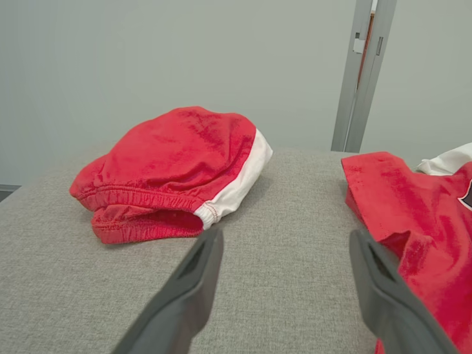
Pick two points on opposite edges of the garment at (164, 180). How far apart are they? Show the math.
True span ≈ 17.6 cm
Edges: (92, 226), (254, 125)
Apparent span = √((254 - 92)² + (226 - 125)²) = 191 px
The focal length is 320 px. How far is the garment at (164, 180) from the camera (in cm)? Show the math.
Distance from the camera = focal length × true span / apparent span = 320 × 17.6 / 191 = 29.5 cm
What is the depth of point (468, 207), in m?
0.310
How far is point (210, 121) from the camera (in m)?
0.313
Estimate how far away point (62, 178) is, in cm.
36.0
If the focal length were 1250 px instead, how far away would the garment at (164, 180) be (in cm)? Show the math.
Distance from the camera = focal length × true span / apparent span = 1250 × 17.6 / 191 = 115.2 cm
